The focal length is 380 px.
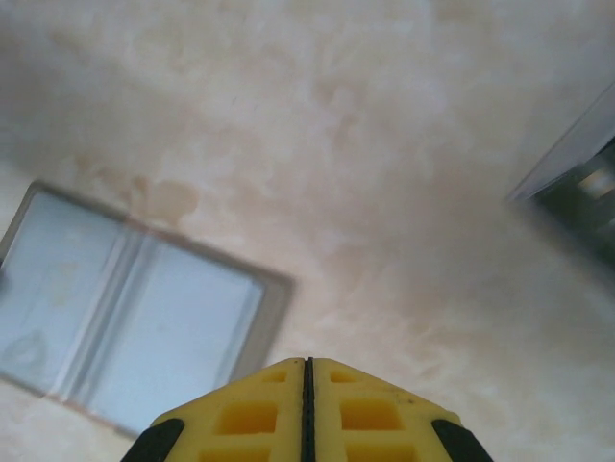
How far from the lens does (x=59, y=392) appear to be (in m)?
0.19

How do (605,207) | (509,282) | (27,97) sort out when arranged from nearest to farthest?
1. (605,207)
2. (509,282)
3. (27,97)

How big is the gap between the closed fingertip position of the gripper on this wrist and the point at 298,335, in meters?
0.11

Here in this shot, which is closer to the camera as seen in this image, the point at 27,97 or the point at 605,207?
the point at 605,207

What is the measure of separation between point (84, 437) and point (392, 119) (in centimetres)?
23.7

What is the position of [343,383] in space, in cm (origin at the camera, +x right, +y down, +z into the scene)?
(0.7, 3.0, 7.6)

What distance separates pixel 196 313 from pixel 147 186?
0.248 feet

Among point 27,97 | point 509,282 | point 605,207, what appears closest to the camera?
point 605,207

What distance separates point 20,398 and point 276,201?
0.17 m

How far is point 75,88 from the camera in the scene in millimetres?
216

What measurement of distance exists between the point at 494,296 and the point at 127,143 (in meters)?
0.22

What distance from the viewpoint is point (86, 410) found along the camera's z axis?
193 millimetres

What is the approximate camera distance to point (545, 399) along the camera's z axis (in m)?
0.19

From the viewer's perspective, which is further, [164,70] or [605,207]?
[164,70]

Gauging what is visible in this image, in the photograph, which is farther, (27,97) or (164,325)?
(27,97)

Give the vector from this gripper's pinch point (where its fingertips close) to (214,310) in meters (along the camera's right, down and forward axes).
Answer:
(-0.049, 0.004, 0.104)

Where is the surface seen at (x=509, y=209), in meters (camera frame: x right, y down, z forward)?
(0.107, -0.014, 0.199)

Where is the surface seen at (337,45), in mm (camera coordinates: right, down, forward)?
(17, -106, 211)

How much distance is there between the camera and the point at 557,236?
0.20 meters

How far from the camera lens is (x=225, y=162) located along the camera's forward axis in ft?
0.68

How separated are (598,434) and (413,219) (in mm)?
141

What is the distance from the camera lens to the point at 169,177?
20.9cm

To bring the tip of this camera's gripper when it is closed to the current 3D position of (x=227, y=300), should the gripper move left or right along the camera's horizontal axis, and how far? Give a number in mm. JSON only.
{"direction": "left", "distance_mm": 43}

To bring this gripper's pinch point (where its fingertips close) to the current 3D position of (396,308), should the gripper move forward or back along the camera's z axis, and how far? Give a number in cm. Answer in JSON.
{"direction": "forward", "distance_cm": 10.4}

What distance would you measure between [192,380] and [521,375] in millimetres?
168

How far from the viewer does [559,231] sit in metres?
0.19

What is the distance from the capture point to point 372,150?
0.674ft
